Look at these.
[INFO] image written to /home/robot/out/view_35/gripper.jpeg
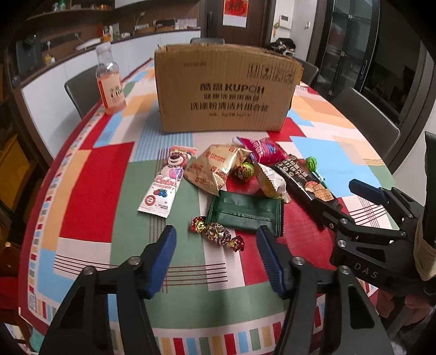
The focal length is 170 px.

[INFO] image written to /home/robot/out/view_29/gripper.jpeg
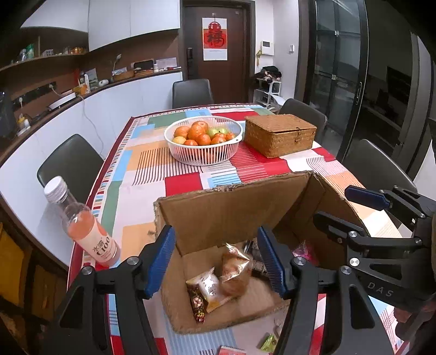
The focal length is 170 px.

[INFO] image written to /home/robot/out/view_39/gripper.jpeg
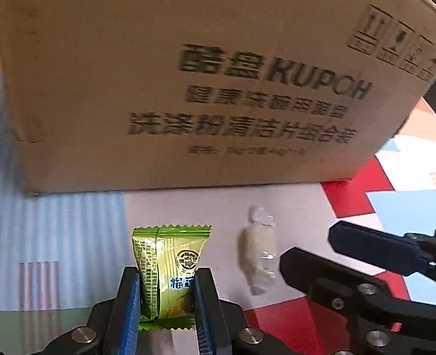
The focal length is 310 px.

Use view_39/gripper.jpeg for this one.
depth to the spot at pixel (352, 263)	19 cm
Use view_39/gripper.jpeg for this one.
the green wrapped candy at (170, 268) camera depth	11 cm
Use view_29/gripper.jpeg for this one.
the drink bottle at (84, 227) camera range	20 cm
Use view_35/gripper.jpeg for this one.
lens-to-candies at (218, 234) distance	16 cm
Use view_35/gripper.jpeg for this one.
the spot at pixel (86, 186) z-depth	21 cm
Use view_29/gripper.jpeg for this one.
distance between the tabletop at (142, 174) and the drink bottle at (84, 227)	29 cm
